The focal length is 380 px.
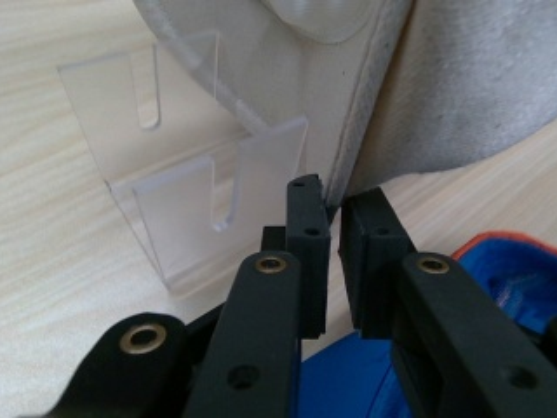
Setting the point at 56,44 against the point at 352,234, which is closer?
the point at 352,234

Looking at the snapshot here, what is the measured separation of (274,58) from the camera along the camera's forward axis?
140mm

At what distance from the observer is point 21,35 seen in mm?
257

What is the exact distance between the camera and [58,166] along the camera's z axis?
19.9cm

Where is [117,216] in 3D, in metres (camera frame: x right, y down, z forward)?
(-0.076, 0.004, 0.185)

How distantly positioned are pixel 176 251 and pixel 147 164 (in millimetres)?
70

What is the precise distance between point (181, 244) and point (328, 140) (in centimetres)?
6.8

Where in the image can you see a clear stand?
(190, 175)

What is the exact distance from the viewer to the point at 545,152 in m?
0.242

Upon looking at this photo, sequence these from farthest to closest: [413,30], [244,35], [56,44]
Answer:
1. [56,44]
2. [244,35]
3. [413,30]

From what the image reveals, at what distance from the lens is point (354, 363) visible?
11.3cm

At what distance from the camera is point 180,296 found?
16.5cm

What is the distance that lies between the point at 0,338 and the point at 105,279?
4.0cm

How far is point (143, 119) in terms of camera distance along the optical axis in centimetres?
18.0

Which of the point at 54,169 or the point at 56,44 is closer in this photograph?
the point at 54,169

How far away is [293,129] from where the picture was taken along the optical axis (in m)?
0.127

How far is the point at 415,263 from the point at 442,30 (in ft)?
0.150

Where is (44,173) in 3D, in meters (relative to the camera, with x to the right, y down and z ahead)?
(-0.116, -0.018, 0.196)
